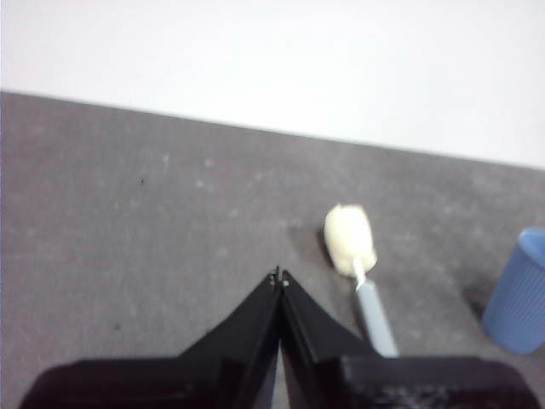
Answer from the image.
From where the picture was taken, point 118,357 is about 29.2 centimetres away.
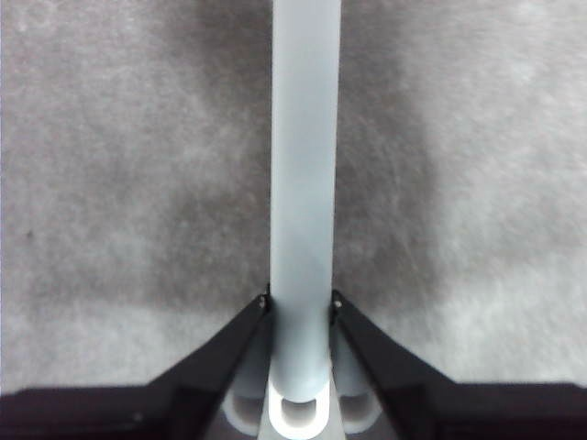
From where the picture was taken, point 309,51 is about 10.7 centimetres away.
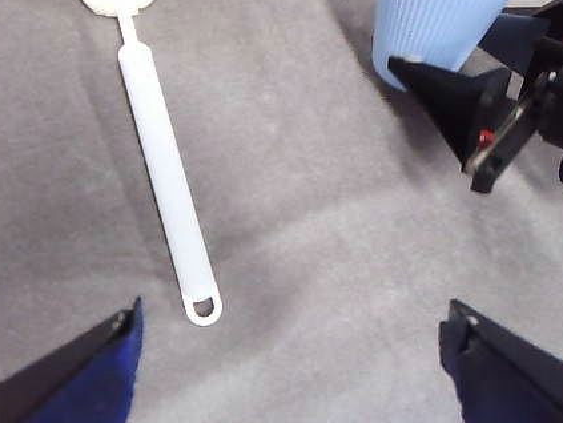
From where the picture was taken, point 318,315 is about 34.3 centimetres away.
